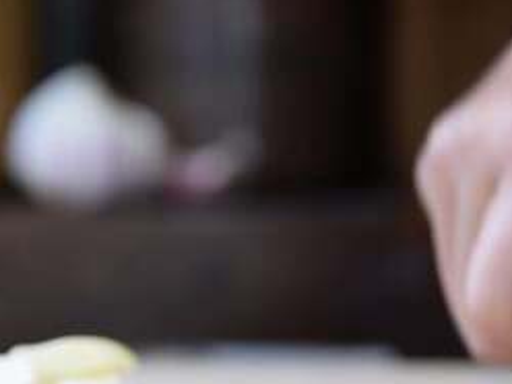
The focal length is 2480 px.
<question>Estimate, in the real 3D scene, the distance from the peeled garlic clove located at (77,358) to the spot at pixel (502,234).
Options: 12.2 cm | 5.9 cm | 52.2 cm | 25.2 cm</question>
<answer>12.2 cm</answer>
<question>Tell me the distance between the camera and the peeled garlic clove located at (77,358).
Options: 97.9 cm | 257.0 cm | 60.4 cm | 158.6 cm</question>
<answer>60.4 cm</answer>
<question>Has the spot at pixel (465,224) got more than 100 cm of space between it and the camera?
Options: Yes | No</question>
<answer>No</answer>
<question>need distance the spot at pixel (492,139) to the spot at pixel (465,224)
Options: 4.6 cm | 2.8 cm</question>
<answer>2.8 cm</answer>
<question>What's the distance from my viewpoint to the spot at pixel (492,139)?
Options: 68.8 cm | 129.0 cm</question>
<answer>68.8 cm</answer>
<question>Has the spot at pixel (486,347) got more than 50 cm of space between it and the camera?
Options: Yes | No</question>
<answer>Yes</answer>
<question>how far away is the spot at pixel (502,234) from the camera in this shot
Options: 126.9 cm | 65.4 cm</question>
<answer>65.4 cm</answer>
